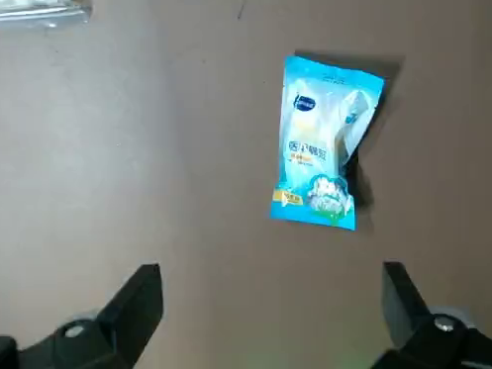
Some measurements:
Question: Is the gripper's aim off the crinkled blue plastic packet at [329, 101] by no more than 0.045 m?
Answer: Nope

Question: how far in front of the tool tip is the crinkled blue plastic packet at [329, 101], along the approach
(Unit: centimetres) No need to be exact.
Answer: About 22 cm

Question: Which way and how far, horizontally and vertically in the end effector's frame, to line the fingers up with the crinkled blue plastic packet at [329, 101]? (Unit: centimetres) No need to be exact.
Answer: Right: 4 cm and up: 6 cm

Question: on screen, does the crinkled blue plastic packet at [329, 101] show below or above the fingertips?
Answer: Above

